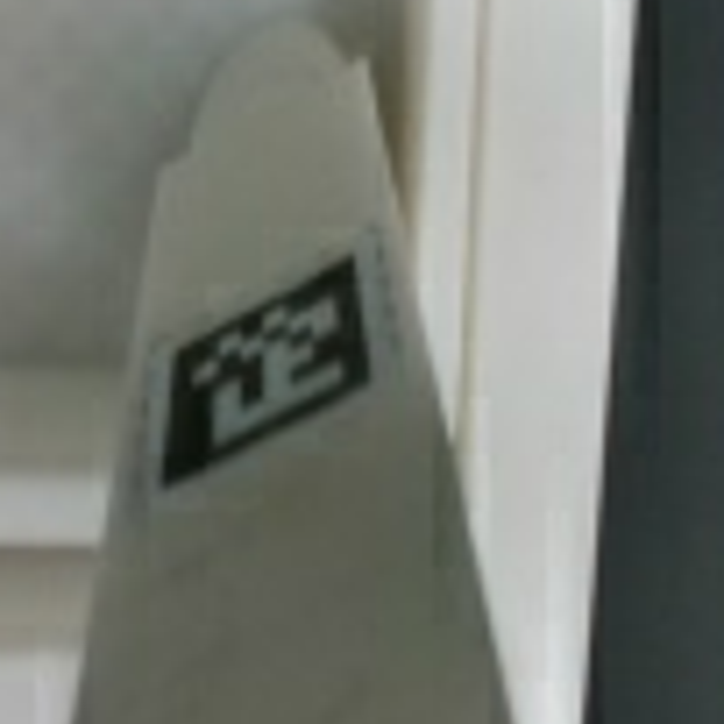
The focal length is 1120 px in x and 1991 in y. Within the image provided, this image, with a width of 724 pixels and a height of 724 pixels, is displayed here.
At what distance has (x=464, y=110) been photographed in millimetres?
162

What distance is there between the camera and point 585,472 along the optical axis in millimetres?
176

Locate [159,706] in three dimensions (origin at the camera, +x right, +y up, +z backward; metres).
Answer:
(-0.014, -0.013, -0.077)

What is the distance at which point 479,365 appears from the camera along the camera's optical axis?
0.170 metres

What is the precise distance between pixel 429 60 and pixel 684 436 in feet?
0.244

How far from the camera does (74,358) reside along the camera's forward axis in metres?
0.189

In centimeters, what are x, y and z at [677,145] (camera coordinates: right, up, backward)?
(5.3, 2.1, -19.5)

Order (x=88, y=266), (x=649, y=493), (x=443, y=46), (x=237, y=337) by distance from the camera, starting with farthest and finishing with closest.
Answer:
(x=649, y=493) > (x=88, y=266) > (x=443, y=46) > (x=237, y=337)

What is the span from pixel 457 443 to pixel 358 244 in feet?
0.186

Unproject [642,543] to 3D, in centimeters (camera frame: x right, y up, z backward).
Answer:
(5.1, -1.9, -21.1)

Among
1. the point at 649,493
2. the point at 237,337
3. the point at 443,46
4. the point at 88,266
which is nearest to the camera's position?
the point at 237,337

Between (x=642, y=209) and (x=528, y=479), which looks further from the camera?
(x=642, y=209)

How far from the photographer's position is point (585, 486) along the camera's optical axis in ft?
0.578

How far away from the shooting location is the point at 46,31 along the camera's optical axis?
7.02 inches

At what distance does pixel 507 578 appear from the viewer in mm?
178

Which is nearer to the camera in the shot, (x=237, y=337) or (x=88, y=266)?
(x=237, y=337)

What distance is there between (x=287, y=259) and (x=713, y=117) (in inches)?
4.05

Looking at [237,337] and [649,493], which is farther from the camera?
[649,493]

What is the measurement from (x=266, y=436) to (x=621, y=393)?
0.387ft

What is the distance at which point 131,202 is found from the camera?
18.5 centimetres

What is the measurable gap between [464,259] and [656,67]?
1.83 inches

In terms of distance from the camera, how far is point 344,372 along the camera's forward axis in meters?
0.103

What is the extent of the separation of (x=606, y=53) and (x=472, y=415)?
0.036m
